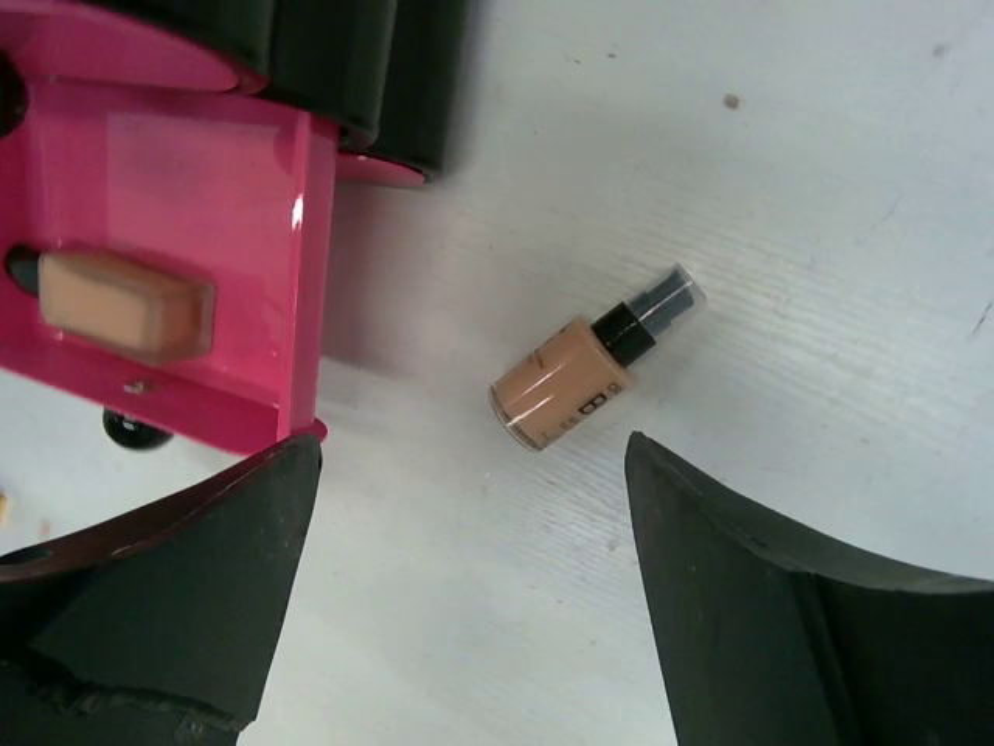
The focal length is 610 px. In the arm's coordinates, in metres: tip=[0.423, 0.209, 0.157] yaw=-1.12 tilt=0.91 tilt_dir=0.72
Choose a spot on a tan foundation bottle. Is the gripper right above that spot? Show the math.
Tan foundation bottle: at (575, 373)
Spot straight below the gripper: (566, 418)
Gap right in the image ≈ 0.004 m
Gap up in the image ≈ 0.018 m
Image right, in the arm's axes = (cos(yaw), sin(yaw)) = (cos(-1.12), sin(-1.12)) = (0.436, -0.900)
Image up, in the arm's axes = (-sin(yaw), cos(yaw)) = (0.900, 0.436)
Move = gap right · image right + gap up · image up = 0.004 · (0.436, -0.900) + 0.018 · (0.900, 0.436) = (0.018, 0.004) m
New position = tip + move = (0.423, 0.209) + (0.018, 0.004) = (0.441, 0.213) m
Length of the move = √(0.018² + 0.004²) = 0.018 m
Lined up (within 0.02 m)? 0.018 < 0.02, so yes
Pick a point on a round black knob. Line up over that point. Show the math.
Round black knob: at (135, 435)
Spot straight below the gripper: (566, 418)
Gap right in the image ≈ -0.179 m
Gap up in the image ≈ -0.011 m
Image right, in the arm's axes = (cos(yaw), sin(yaw)) = (cos(-1.12), sin(-1.12)) = (0.436, -0.900)
Image up, in the arm's axes = (-sin(yaw), cos(yaw)) = (0.900, 0.436)
Move = gap right · image right + gap up · image up = -0.179 · (0.436, -0.900) + (-0.011) · (0.900, 0.436) = (-0.088, 0.156) m
New position = tip + move = (0.423, 0.209) + (-0.088, 0.156) = (0.335, 0.365) m
Length of the move = √((-0.088)² + 0.156²) = 0.179 m
Lined up to begin with (within 0.02 m)? 0.179 ≥ 0.02, so no
